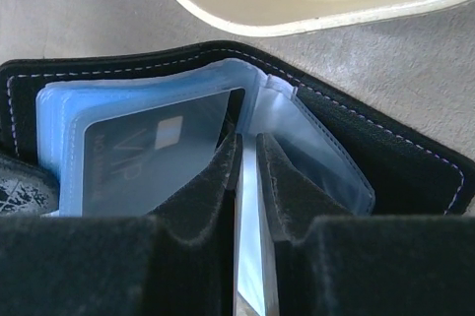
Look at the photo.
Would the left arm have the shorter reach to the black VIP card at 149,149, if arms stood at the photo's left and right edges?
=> yes
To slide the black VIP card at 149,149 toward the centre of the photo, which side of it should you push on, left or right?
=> left
